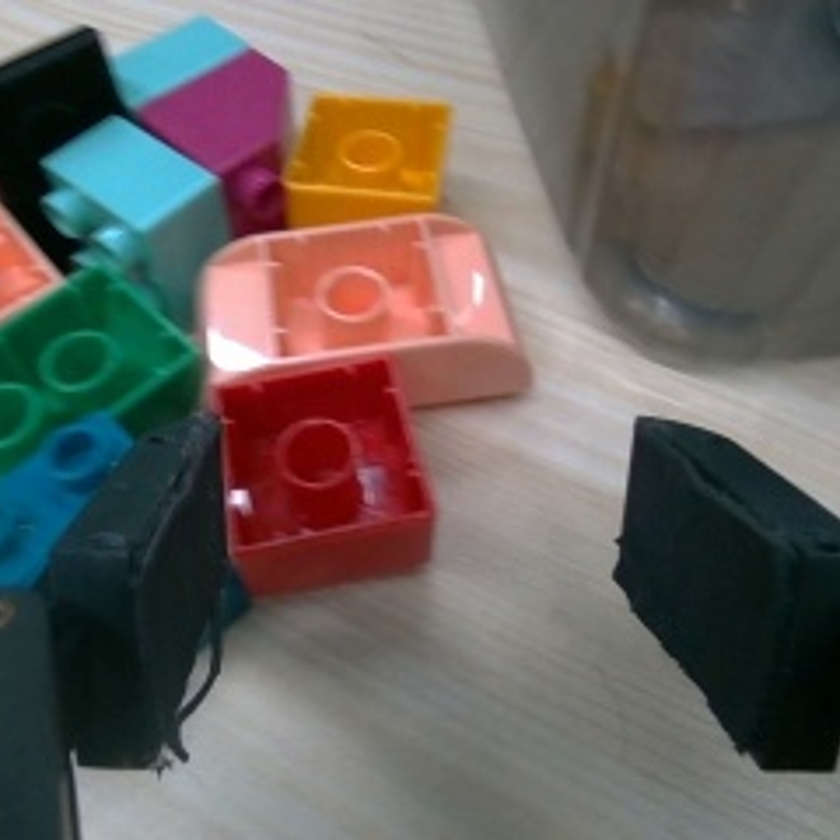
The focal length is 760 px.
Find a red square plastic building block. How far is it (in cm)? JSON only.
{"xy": [330, 516], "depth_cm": 12.2}
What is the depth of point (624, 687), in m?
0.122
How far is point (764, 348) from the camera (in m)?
0.155
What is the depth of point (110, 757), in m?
0.070
